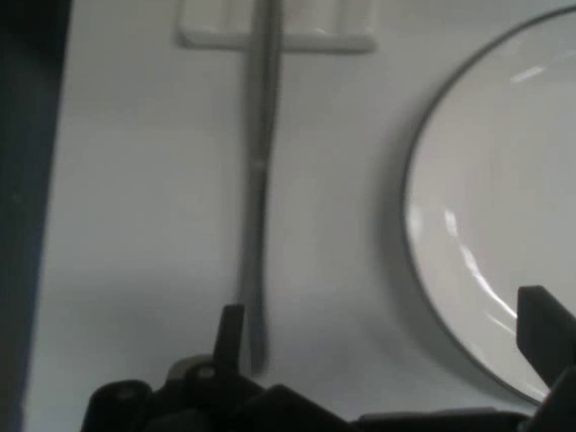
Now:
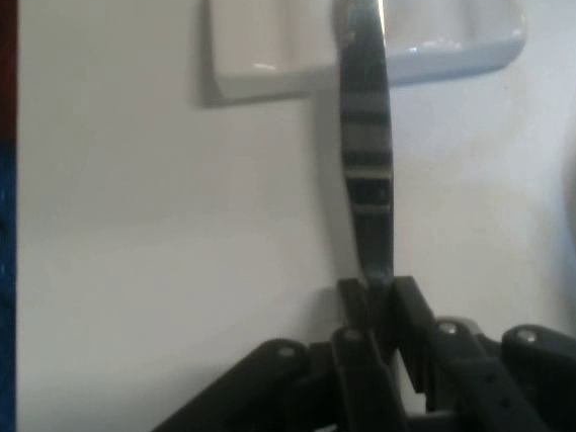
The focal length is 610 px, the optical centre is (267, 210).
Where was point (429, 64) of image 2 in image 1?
[312, 42]
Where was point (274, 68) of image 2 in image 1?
[215, 30]
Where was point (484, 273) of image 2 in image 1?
[326, 184]
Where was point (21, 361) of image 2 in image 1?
[50, 187]
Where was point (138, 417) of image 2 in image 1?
[109, 231]
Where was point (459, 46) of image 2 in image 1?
[329, 33]
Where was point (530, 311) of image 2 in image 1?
[349, 212]
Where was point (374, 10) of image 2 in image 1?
[281, 1]
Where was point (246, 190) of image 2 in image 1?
[193, 106]
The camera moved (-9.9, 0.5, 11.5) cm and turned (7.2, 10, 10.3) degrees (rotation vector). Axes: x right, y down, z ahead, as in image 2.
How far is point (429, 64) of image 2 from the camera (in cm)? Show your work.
In image 1: (312, 42)
Lens distortion: small
Without the rotation = (312, 42) rotated by (-7.2, -10, -10.3) degrees = (182, 125)
Shift in x = 182 − 429 = -247 px
Pixels from centre = 182 − 267 = -85 px
Depth = (focal length × move right − pixels from centre × move ahead) ÷ shift = (610 × (-9.9) − (-85) × 11.5) ÷ (-247) = (-6039 − (-977.5)) ÷ (-247) = -5061.5 ÷ (-247) = 20.5 cm
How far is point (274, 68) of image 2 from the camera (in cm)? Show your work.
In image 1: (215, 30)
Lens distortion: small
Without the rotation = (215, 30) rotated by (-7.2, -10, -10.3) degrees = (83, 128)
Shift in x = 83 − 274 = -191 px
Pixels from centre = 83 − 267 = -184 px
Depth = (focal length × move right − pixels from centre × move ahead) ÷ shift = (610 × (-9.9) − (-184) × 11.5) ÷ (-191) = (-6039 − (-2116)) ÷ (-191) = -3923 ÷ (-191) = 20.5 cm
